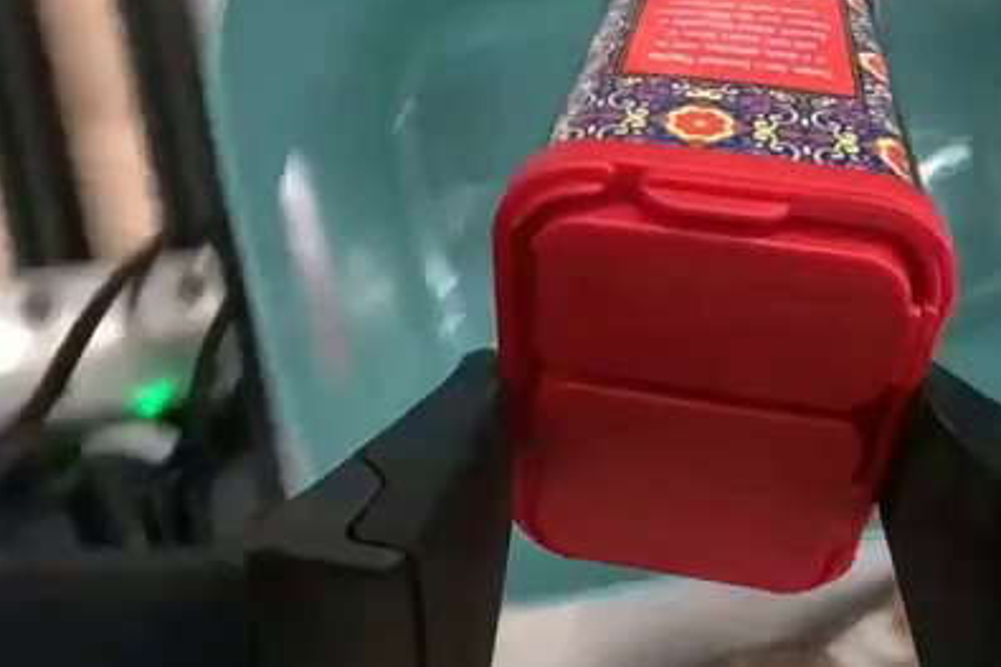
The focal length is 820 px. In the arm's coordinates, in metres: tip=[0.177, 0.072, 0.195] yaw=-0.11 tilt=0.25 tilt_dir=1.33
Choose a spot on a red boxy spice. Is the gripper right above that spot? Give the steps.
Red boxy spice: at (715, 224)
Where the gripper would land: (689, 396)
Offset right in the image ≈ -0.002 m
Offset up in the image ≈ 0.025 m
Image right, in the arm's axes = (cos(yaw), sin(yaw)) = (cos(-0.11), sin(-0.11)) = (0.994, -0.110)
Image up, in the arm's axes = (-sin(yaw), cos(yaw)) = (0.110, 0.994)
Move = offset right * image right + offset up * image up = -0.002 * (0.994, -0.110) + 0.025 * (0.110, 0.994) = (0.001, 0.025) m
Goal = tip + move = (0.177, 0.072) + (0.001, 0.025) = (0.178, 0.097) m
Distance to move = sqrt(0.001^2 + 0.025^2) = 0.025 m
Lined up (within 0.02 m)? 0.025 >= 0.02, so no
